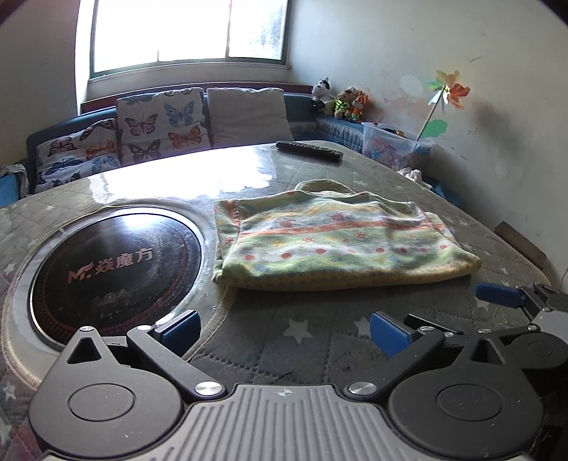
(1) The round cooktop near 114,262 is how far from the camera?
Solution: The round cooktop near 114,262 sits about 24.7cm away.
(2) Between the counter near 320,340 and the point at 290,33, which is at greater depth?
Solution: It's the point at 290,33.
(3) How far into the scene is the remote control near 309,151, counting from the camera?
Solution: Maybe 59.2cm.
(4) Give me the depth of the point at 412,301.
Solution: Somewhere near 24.6cm.
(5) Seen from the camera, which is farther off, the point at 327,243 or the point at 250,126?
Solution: The point at 250,126 sits farther back.
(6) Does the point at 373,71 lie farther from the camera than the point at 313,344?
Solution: Yes.
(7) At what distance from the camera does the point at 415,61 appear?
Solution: About 122.4cm.
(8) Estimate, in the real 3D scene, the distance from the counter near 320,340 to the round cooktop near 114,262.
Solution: About 23.2cm.
